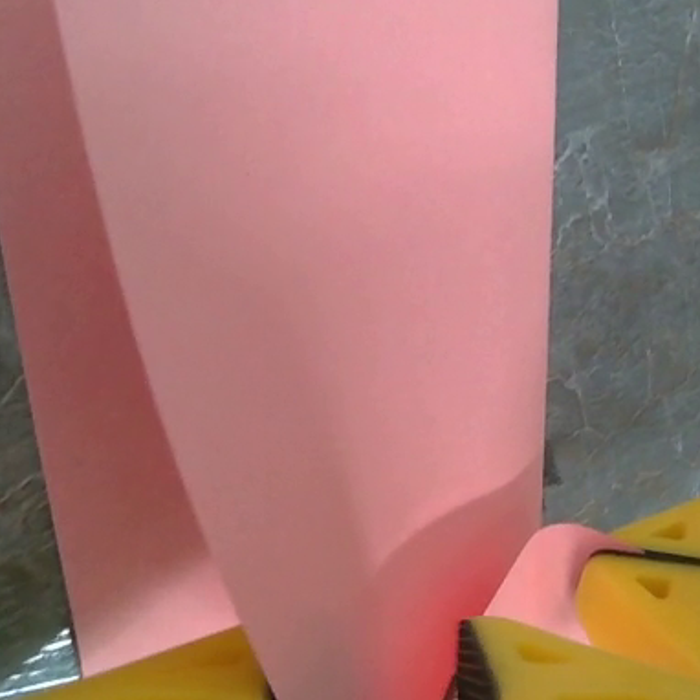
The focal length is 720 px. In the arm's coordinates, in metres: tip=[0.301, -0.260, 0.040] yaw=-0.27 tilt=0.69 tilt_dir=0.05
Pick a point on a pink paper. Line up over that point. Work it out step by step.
Pink paper: pixel (317, 120)
Going straight down, the gripper lands at: (275, 568)
Error right in the picture ≈ 0.011 m
Error up in the picture ≈ 0.068 m
Picture right, in the arm's axes = (cos(yaw), sin(yaw)) = (cos(-0.27), sin(-0.27)) = (0.964, -0.267)
Picture up, in the arm's axes = (-sin(yaw), cos(yaw)) = (0.267, 0.964)
Move = error right · picture right + error up · picture up = 0.011 · (0.964, -0.267) + 0.068 · (0.267, 0.964) = (0.029, 0.063) m
Goal = tip + move = (0.301, -0.260) + (0.029, 0.063) = (0.330, -0.197) m
Length of the move = √(0.029² + 0.063²) = 0.069 m
Already lined up (within 0.02 m)? 0.069 ≥ 0.02, so no
